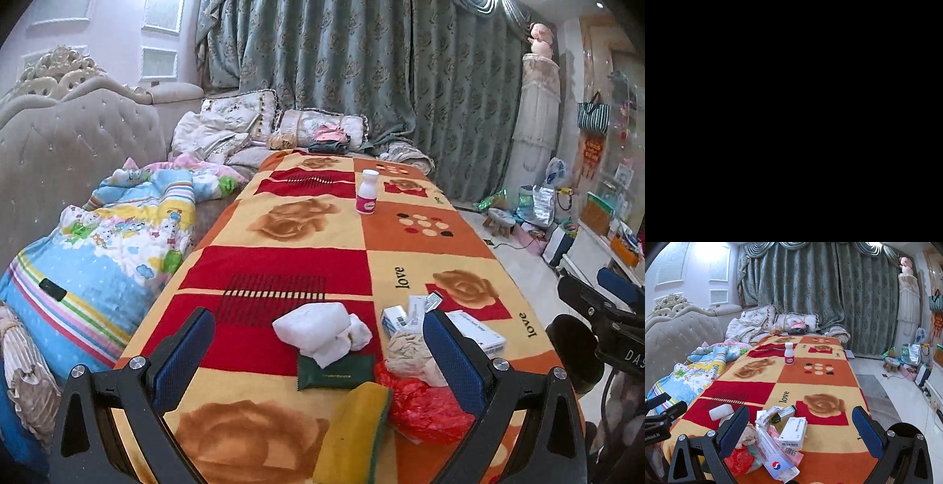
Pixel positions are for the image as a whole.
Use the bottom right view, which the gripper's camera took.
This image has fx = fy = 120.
Which lies at the greater depth: the surface at x=801, y=369 or the red plastic bag near x=740, y=459?
Answer:
the surface at x=801, y=369
Tell me: the small stool near x=891, y=363 or the pink label near x=789, y=359, which is nearer the camera?
Answer:
the pink label
Find the real distance, not the image one, between the pink label near x=789, y=359 and the small stool near x=891, y=363.
Answer:
1659 millimetres
Looking at this photo, would you say the long torn white box near x=776, y=457 is nearer to the camera than the surface at x=892, y=300? (yes/no)
Answer:
yes
What's farther from the viewpoint: the surface at x=733, y=346 or the surface at x=778, y=472?
Answer:
the surface at x=733, y=346
Give me the depth of the surface at x=744, y=316.
Answer:
1973 millimetres
Can you tell if the surface at x=821, y=470 is closer to the camera than the surface at x=729, y=330? (yes/no)
Answer:
yes
How far apart are the long torn white box near x=776, y=457 and the red plastic bag near x=740, y=459 in real space, point to point?
Answer:
70 millimetres
